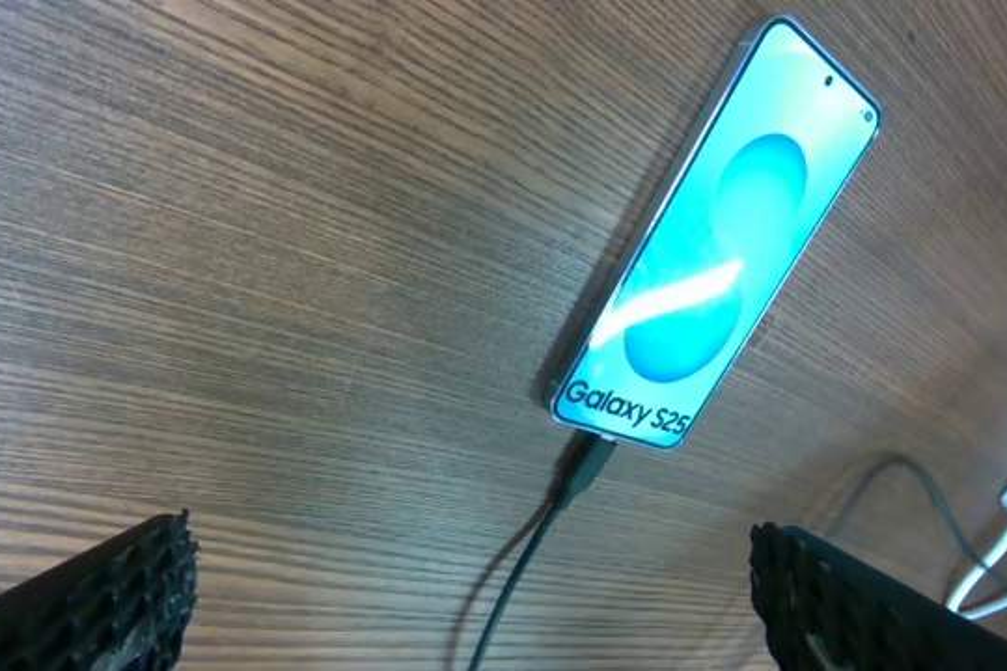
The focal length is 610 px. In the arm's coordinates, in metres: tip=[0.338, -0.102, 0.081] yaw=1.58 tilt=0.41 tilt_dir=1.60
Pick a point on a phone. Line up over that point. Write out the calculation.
Phone: at (789, 123)
Where the gripper would land: (352, 321)
Gap right in the picture ≈ 0.144 m
Gap up in the picture ≈ 0.050 m
Picture right, in the arm's axes = (cos(yaw), sin(yaw)) = (cos(1.58), sin(1.58)) = (-0.009, 1.000)
Picture up, in the arm's axes = (-sin(yaw), cos(yaw)) = (-1.000, -0.009)
Move = gap right × picture right + gap up × picture up = 0.144 × (-0.009, 1.000) + 0.050 × (-1.000, -0.009) = (-0.051, 0.144) m
New position = tip + move = (0.338, -0.102) + (-0.051, 0.144) = (0.287, 0.042) m
Distance to move = √((-0.051)² + 0.144²) = 0.153 m
Lined up before the move (within 0.02 m)? 0.153 ≥ 0.02, so no
